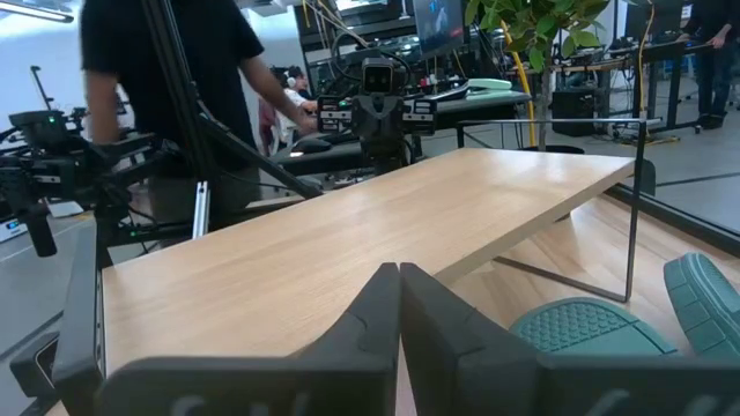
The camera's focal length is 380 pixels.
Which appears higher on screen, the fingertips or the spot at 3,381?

the fingertips

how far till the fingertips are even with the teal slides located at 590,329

roughly 0.101 m

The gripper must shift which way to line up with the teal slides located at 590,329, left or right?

right

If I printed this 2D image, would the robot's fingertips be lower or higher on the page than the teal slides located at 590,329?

higher

